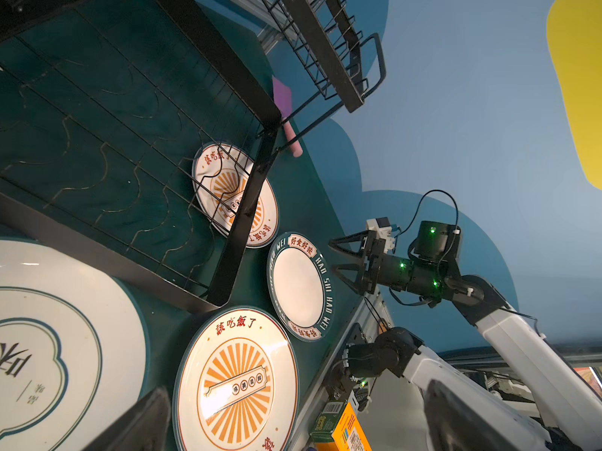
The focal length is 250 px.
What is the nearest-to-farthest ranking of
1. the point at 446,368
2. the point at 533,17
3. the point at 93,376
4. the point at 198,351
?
the point at 93,376
the point at 198,351
the point at 446,368
the point at 533,17

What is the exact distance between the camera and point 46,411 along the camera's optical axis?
184 mm

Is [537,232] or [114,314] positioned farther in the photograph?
[537,232]

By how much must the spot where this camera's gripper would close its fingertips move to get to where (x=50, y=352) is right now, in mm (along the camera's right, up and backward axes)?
(-208, -40, -110)

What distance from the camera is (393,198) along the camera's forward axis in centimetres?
71.9

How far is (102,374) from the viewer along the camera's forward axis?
21.5 cm

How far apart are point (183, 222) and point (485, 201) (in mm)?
668

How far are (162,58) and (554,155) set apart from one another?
0.760 metres

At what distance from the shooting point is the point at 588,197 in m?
0.544

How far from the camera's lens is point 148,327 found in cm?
26.6

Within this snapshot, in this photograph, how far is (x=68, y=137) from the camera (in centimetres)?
26.9

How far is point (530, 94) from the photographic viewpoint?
0.552 meters

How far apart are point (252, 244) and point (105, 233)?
202 millimetres

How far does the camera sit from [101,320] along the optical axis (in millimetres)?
229

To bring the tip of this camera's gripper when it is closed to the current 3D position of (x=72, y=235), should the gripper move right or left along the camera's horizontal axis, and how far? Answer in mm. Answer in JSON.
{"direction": "left", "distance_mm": 184}

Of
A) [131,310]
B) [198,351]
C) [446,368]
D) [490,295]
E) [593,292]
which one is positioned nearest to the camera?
[131,310]

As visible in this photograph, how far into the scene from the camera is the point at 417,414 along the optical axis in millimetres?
721

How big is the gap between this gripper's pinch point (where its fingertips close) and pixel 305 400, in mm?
394

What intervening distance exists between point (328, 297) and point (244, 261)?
227 mm

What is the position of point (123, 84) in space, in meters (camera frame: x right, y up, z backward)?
(-0.231, 0.169, -0.340)

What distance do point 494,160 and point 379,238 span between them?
363 millimetres

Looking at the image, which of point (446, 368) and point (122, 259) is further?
point (446, 368)

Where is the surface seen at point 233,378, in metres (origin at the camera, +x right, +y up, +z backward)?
(-0.090, -0.189, -0.316)

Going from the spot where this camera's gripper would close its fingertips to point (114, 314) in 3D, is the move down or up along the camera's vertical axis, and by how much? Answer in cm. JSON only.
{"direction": "down", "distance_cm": 2.1}

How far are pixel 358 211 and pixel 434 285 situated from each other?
38.3 centimetres

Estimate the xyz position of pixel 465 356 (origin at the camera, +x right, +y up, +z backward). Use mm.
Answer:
(481, -359, -719)
